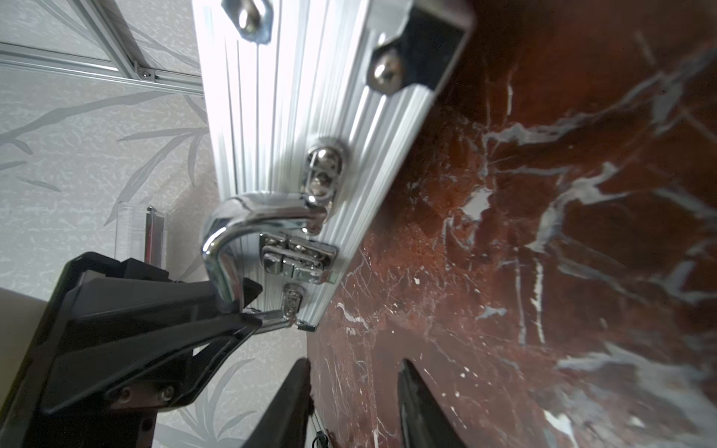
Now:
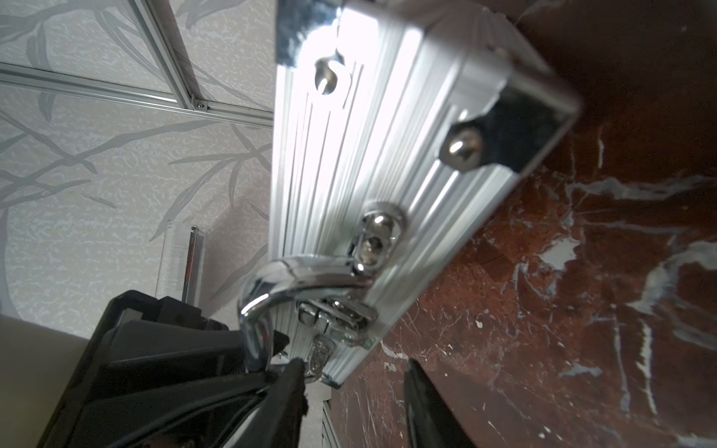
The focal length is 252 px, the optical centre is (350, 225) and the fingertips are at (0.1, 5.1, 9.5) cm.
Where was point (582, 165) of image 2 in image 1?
[495, 113]
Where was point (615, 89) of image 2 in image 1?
[522, 31]
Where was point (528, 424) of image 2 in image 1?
[453, 367]
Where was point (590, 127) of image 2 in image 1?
[502, 73]
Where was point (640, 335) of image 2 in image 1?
[534, 273]
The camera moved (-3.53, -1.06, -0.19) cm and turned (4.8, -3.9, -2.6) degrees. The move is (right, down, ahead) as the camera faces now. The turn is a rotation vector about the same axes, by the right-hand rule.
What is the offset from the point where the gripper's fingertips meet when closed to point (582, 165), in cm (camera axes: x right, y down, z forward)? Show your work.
In image 1: (495, 113)
Lens distortion: small
With the camera's turn undone = (495, 113) rotated by (-4.8, 3.9, 2.6) degrees = (518, 140)
Shift in x = 518 - 582 = -64 px
Pixels from centre = 518 - 350 = 168 px
Depth = (focal length * move right - pixels from centre * move ahead) / shift = (252 * (-3.53) - 168 * (-0.19)) / (-64) = (-889.56 - (-31.92)) / (-64) = -857.64 / (-64) = 13.4 cm
Right of the camera ≈ 12.4 cm
Down from the camera ≈ -3.0 cm
From the fingertips = (right, down, depth) - fingertips = (12.4, -3.0, 13.4) - (0.1, 5.1, 9.5) = (12.3, -8.1, 3.9) cm
Between the fingers? no
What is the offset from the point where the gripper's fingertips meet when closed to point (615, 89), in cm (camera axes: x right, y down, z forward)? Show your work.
In image 1: (522, 31)
Lens distortion: small
With the camera's turn undone = (522, 31) rotated by (-4.8, 3.9, 2.6) degrees = (546, 62)
Shift in x = 546 - 615 = -69 px
Pixels from centre = 546 - 350 = 196 px
Depth = (focal length * move right - pixels from centre * move ahead) / shift = (252 * (-3.53) - 196 * (-0.19)) / (-69) = (-889.56 - (-37.24)) / (-69) = -852.32 / (-69) = 12.4 cm
Right of the camera ≈ 13.1 cm
Down from the camera ≈ -6.2 cm
From the fingertips = (right, down, depth) - fingertips = (13.1, -6.2, 12.4) - (0.1, 5.1, 9.5) = (13.0, -11.3, 2.9) cm
Between the fingers? no
